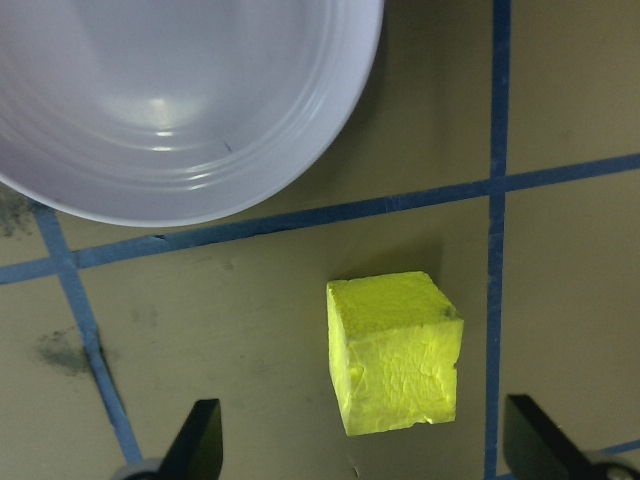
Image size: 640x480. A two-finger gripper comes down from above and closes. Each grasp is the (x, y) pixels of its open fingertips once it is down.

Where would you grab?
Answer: [[312, 328], [459, 297]]

